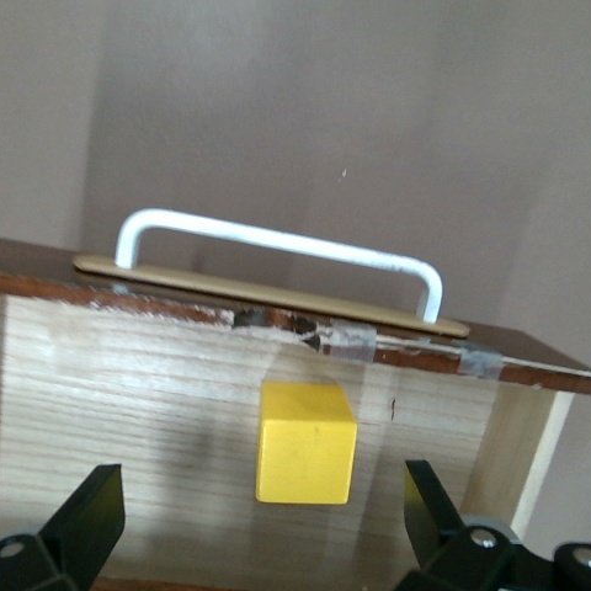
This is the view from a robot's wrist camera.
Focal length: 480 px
Estimate how much forward motion is left before the fingertips draw level with the yellow block. (in centimeters) 7.0
The yellow block, relative to the gripper: left side or right side? right
Quick one: depth of the handle in centimeters? 22.7
Find how much the handle is above or below the end effector axis, per the wrist camera. (in centimeters) 8.8 up
How far do the fingertips need to slide left or right to match up with the handle in centimeters? 6.2 left
